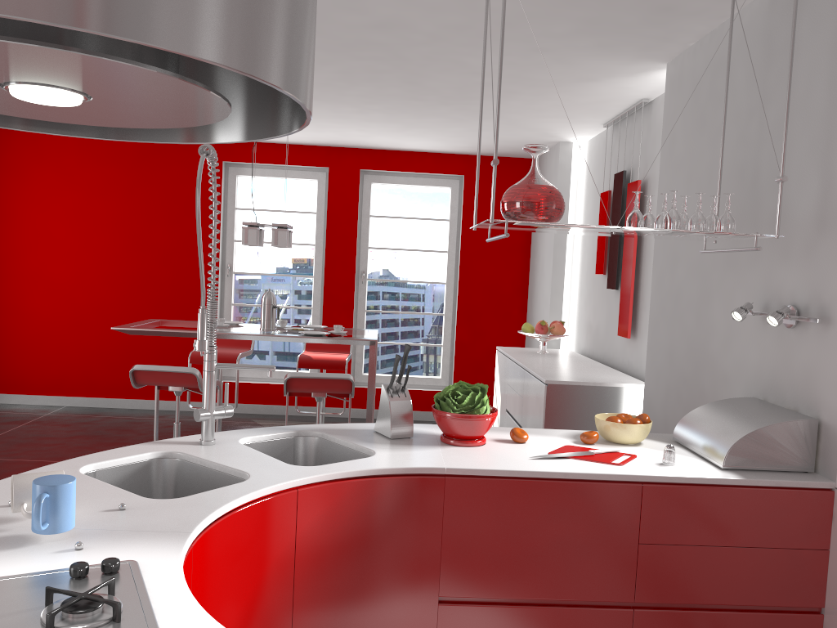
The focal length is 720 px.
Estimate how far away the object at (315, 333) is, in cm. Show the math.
Opposite edges: (298, 332), (328, 334)
True size ≈ 20.4 cm
Size in pixels = √((328 - 298)² + (334 - 332)²) = 30 px
Distance from the camera = focal length × true size / size in pixels = 720 × 20.4 / 30 = 489.6 cm
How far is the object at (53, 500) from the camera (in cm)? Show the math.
Opposite edges: (53, 474), (53, 533)
True size ≈ 12.0 cm
Size in pixels = 533 - 474 = 59 px
Distance from the camera = focal length × true size / size in pixels = 720 × 12.0 / 59 = 146.4 cm
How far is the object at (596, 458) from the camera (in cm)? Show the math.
Opposite edges: (554, 449), (631, 460)
True size ≈ 25.9 cm
Size in pixels = √((631 - 554)² + (460 - 449)²) = 78 px
Distance from the camera = focal length × true size / size in pixels = 720 × 25.9 / 78 = 239.1 cm
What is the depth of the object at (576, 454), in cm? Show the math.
Opposite edges: (530, 458), (606, 451)
True size ≈ 24.9 cm
Size in pixels = √((606 - 530)² + (458 - 451)²) = 76 px
Distance from the camera = focal length × true size / size in pixels = 720 × 24.9 / 76 = 235.9 cm
